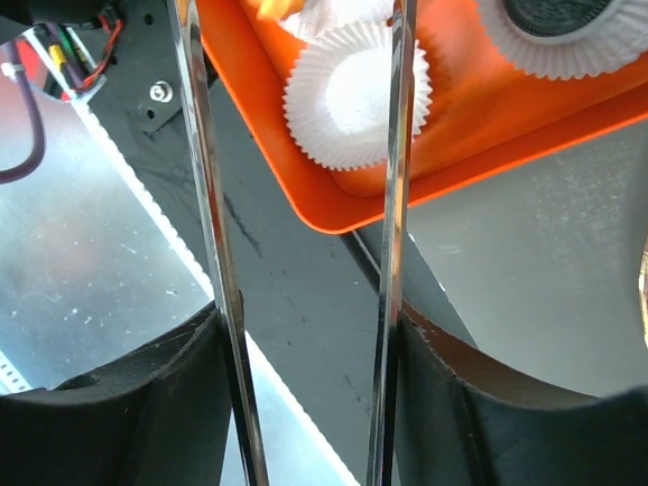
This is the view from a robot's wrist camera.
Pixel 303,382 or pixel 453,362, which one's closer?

pixel 453,362

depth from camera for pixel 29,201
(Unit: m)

0.374 m

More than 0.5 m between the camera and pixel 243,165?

no

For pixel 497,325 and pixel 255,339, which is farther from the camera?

pixel 255,339

